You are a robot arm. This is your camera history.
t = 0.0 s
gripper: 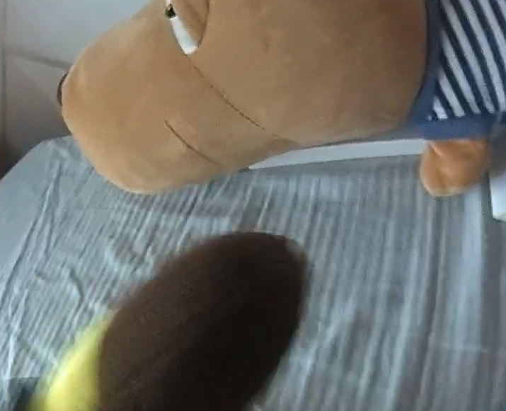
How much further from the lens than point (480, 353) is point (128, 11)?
247 millimeters.
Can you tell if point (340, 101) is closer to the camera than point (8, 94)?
Yes.
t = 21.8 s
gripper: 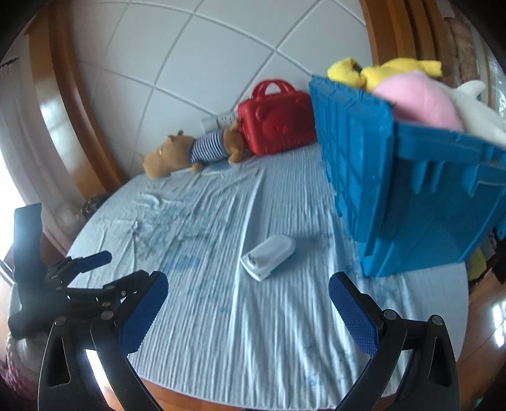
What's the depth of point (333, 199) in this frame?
496 millimeters.
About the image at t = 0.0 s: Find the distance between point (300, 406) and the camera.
222 millimeters.
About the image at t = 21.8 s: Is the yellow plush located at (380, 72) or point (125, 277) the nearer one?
Point (125, 277).
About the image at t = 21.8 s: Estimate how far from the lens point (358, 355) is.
215 millimeters.
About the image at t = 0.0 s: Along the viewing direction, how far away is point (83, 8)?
454 millimeters.
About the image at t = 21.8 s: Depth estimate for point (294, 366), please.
235 millimeters.
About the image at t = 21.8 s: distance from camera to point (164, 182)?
820 millimeters.
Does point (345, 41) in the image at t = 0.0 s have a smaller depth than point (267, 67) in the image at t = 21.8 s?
Yes.
